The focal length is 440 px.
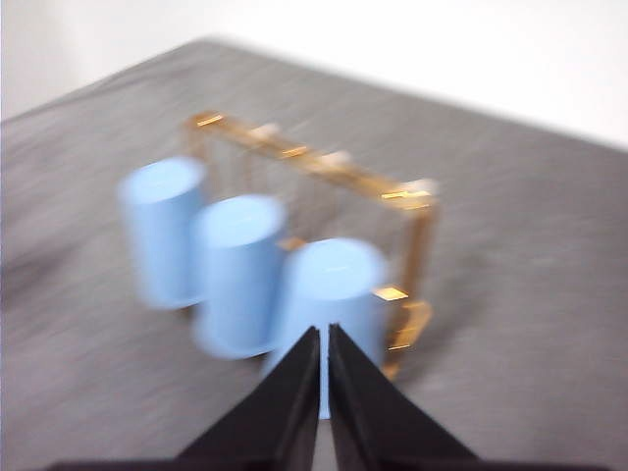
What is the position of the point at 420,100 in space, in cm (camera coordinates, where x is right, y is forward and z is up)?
(16.7, 75.3, 22.7)

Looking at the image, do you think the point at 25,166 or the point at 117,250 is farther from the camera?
the point at 25,166

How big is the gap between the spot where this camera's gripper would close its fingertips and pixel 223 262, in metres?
0.192

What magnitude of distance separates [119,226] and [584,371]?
0.511 m

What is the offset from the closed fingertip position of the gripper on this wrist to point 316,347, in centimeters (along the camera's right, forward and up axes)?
(-0.2, -1.5, 0.2)

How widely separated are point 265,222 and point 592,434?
29.9 cm

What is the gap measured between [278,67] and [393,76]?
24.2 centimetres

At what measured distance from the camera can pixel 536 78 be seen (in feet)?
2.072

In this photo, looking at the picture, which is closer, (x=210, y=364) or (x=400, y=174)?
(x=210, y=364)

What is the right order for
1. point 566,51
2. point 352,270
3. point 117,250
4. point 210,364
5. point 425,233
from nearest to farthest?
point 352,270 → point 425,233 → point 210,364 → point 117,250 → point 566,51

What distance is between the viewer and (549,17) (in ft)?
1.890

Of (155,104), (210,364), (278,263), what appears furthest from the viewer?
(155,104)

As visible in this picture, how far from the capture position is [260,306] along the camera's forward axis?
32.7cm

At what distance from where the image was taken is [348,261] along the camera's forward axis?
26.8cm

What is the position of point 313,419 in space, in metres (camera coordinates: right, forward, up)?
(-0.002, 0.104, -0.044)

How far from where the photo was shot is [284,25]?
83.7 centimetres

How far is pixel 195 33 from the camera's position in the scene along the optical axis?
0.976 m

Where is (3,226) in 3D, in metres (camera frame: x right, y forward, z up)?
(-0.389, 0.543, 0.010)

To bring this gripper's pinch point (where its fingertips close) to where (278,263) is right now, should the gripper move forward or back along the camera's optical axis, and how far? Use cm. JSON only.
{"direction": "forward", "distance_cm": 20.3}

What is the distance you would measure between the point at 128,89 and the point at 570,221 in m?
0.757

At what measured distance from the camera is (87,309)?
0.445 metres

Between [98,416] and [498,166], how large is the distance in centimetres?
54.8

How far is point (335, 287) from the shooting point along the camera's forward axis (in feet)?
0.824

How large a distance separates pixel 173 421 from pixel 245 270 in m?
0.151

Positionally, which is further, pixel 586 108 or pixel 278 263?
pixel 586 108

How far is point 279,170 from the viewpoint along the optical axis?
2.025 ft

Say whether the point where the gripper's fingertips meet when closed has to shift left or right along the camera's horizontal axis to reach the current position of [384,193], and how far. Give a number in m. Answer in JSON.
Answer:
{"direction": "right", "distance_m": 0.041}
